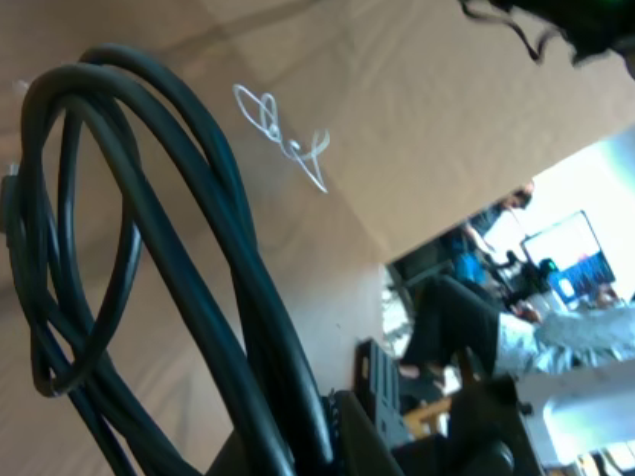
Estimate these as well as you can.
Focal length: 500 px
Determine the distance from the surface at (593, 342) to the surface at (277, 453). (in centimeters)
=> about 201.3 cm
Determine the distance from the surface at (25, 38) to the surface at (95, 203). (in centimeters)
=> about 15.2 cm
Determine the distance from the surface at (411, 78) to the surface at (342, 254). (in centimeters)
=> about 32.3 cm
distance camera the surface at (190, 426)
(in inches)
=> about 12.9 in
